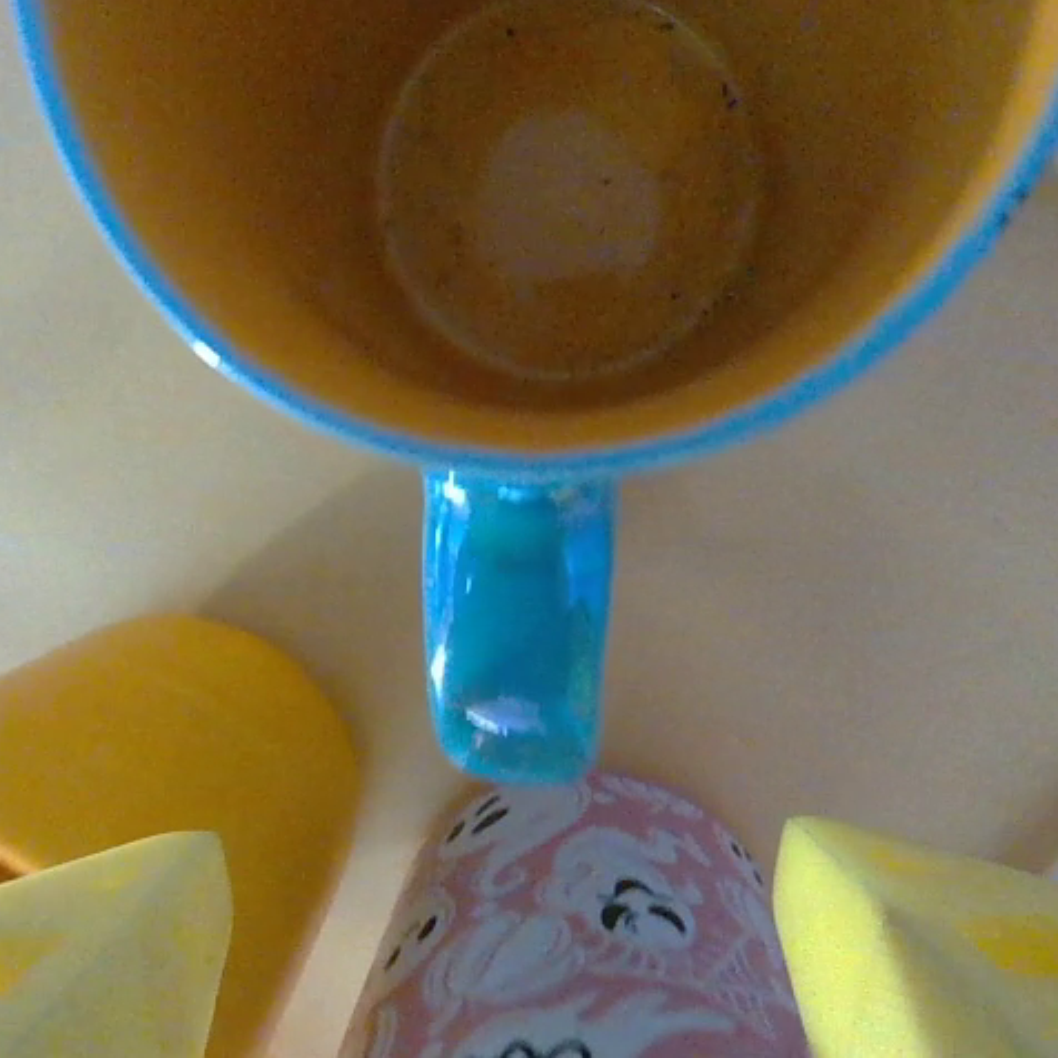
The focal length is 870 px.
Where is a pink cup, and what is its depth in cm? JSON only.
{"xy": [581, 936], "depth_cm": 12.9}
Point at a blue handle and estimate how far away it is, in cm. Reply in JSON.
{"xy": [514, 625], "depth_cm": 8.4}
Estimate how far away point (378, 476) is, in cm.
18.8
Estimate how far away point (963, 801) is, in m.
0.18
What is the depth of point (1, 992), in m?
0.06
